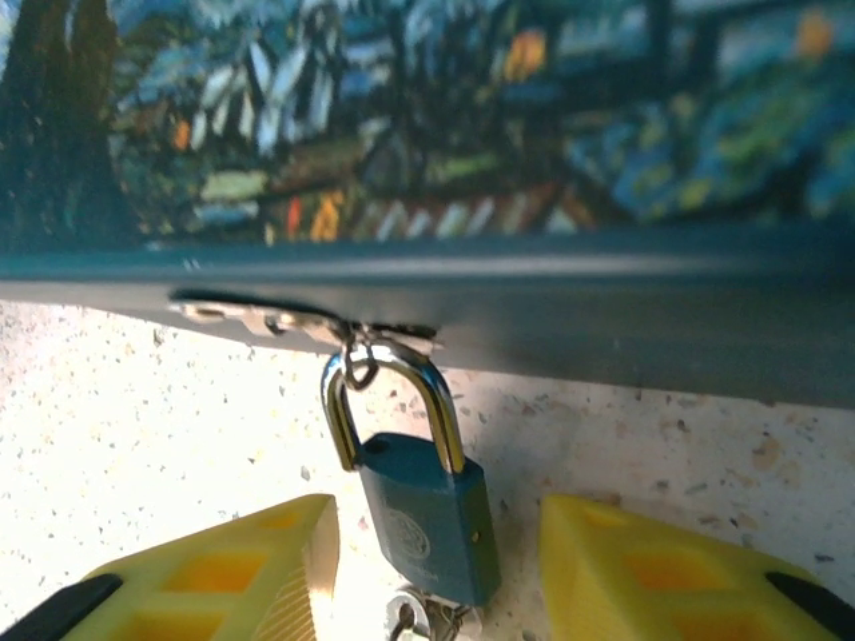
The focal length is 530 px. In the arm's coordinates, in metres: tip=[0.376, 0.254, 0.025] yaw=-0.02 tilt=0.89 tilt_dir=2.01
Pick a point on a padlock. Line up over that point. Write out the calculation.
Padlock: at (424, 510)
Going straight down, the gripper lands at: (437, 520)
Offset right in the image ≈ 0.004 m
Offset up in the image ≈ 0.002 m
Image right, in the arm's axes = (cos(yaw), sin(yaw)) = (cos(-0.02), sin(-0.02)) = (1.000, -0.020)
Image up, in the arm's axes = (-sin(yaw), cos(yaw)) = (0.020, 1.000)
Move = offset right × image right + offset up × image up = 0.004 × (1.000, -0.020) + 0.002 × (0.020, 1.000) = (0.004, 0.002) m
Goal = tip + move = (0.376, 0.254) + (0.004, 0.002) = (0.380, 0.256) m
Distance to move = √(0.004² + 0.002²) = 0.004 m
Lined up before moving (within 0.02 m)? 0.004 < 0.02, so yes
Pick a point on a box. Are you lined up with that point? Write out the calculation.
Box: at (561, 301)
Going straight down, the gripper lands at: (437, 520)
Offset right in the image ≈ 0.040 m
Offset up in the image ≈ 0.017 m
Image right, in the arm's axes = (cos(yaw), sin(yaw)) = (cos(-0.02), sin(-0.02)) = (1.000, -0.020)
Image up, in the arm's axes = (-sin(yaw), cos(yaw)) = (0.020, 1.000)
Move = offset right × image right + offset up × image up = 0.040 × (1.000, -0.020) + 0.017 × (0.020, 1.000) = (0.040, 0.016) m
Goal = tip + move = (0.376, 0.254) + (0.040, 0.016) = (0.416, 0.270) m
Distance to move = √(0.040² + 0.016²) = 0.043 m
Lined up (within 0.02 m)? 0.043 ≥ 0.02, so no
